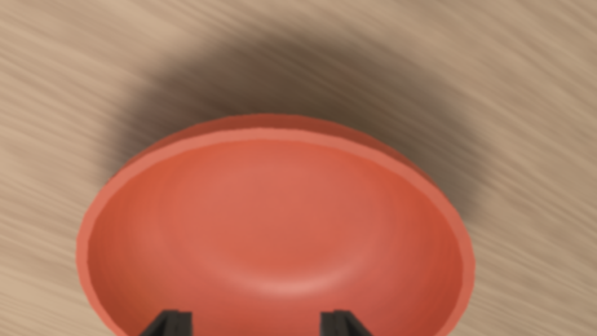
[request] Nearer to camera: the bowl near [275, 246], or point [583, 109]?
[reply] point [583, 109]
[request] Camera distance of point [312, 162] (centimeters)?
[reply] 19.5
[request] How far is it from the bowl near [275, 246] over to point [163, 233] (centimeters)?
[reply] 3.4
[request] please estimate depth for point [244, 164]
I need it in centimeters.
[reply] 19.6
